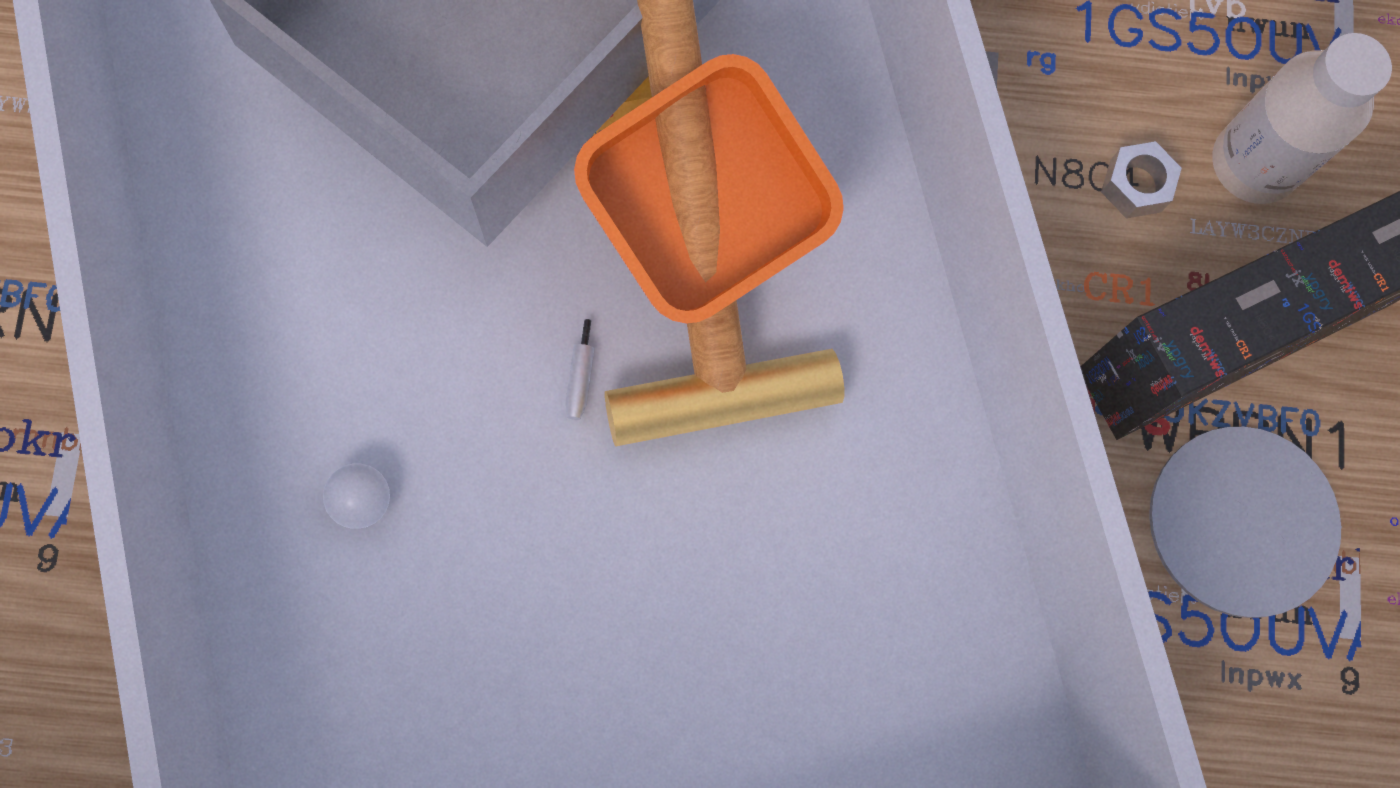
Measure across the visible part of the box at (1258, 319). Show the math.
Actual size: about 4.6 cm
Endpoints: (1234, 270), (1278, 360)
Size in pixels = sqrt((1278 - 1234)^2 + (360 - 270)^2) = 100 px
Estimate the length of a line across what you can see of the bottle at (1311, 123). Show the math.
Actual size: about 4.6 cm
Endpoints: (1269, 81), (1339, 151)
Size in pixels = sqrt((1339 - 1269)^2 + (151 - 81)^2) = 99 px
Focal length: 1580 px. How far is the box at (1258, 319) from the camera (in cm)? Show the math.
Distance from the camera = focal length * actual size / size in pixels = 1580 * 4.6 / 100 = 72.7 cm
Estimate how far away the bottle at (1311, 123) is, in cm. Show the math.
Distance from the camera = focal length * actual size / size in pixels = 1580 * 4.6 / 99 = 73.4 cm
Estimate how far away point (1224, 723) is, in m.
0.74
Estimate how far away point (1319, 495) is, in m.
0.77
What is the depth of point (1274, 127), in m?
0.74
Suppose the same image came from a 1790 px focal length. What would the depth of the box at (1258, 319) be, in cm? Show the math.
Distance from the camera = focal length * actual size / size in pixels = 1790 * 4.6 / 100 = 82.3 cm
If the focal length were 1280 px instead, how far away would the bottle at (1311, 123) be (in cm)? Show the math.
Distance from the camera = focal length * actual size / size in pixels = 1280 * 4.6 / 99 = 59.5 cm
